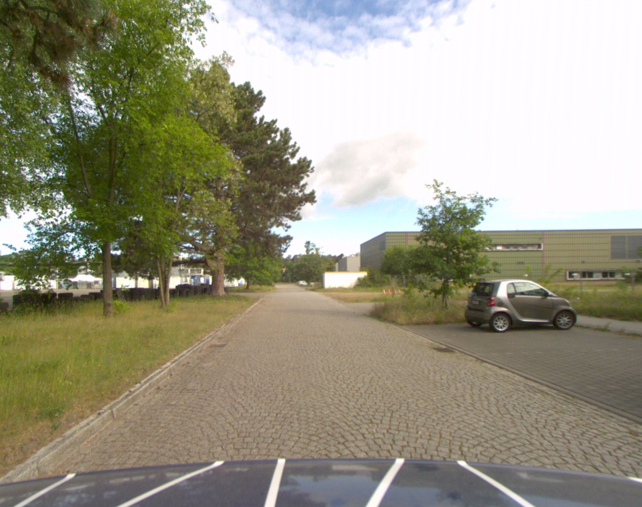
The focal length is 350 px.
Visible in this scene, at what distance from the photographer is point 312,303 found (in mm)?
25222

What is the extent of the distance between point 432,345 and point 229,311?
32.4 feet

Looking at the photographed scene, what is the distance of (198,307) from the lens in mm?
17599

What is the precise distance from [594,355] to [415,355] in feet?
12.5

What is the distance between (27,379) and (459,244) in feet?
43.2

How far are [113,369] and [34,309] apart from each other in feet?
33.8

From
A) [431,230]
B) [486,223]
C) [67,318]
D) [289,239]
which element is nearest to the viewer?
[67,318]

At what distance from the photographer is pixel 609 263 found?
2806 inches

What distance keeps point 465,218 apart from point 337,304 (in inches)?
431

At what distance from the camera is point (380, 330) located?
1220 centimetres

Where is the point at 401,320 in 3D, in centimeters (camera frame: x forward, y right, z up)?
(1351, 292, -258)

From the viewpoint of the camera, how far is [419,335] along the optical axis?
11.3 m

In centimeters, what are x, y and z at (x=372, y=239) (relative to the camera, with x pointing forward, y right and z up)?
(7828, 1057, 277)

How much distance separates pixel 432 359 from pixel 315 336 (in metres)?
3.68

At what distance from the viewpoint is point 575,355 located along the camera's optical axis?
8.32 m

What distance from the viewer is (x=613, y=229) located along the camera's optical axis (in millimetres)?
71783

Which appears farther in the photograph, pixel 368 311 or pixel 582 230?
pixel 582 230

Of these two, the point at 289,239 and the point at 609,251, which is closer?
the point at 289,239

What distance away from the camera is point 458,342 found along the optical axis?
10092mm

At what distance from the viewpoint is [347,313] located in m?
17.5

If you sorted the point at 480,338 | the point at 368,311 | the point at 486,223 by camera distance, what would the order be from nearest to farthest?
the point at 480,338, the point at 486,223, the point at 368,311

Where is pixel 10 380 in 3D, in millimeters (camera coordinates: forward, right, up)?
(4216, -4259, -1724)
